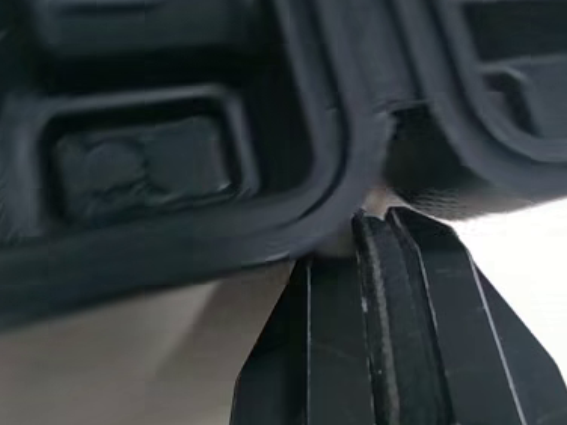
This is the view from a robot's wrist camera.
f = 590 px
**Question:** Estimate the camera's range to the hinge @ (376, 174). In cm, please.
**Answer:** 7 cm

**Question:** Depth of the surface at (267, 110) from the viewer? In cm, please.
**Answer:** 8 cm

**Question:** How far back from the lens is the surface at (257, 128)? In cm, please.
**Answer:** 8 cm

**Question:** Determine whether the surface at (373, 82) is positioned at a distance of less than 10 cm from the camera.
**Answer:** yes

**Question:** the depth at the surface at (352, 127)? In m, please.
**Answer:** 0.07 m

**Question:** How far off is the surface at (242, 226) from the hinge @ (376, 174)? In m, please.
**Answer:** 0.02 m

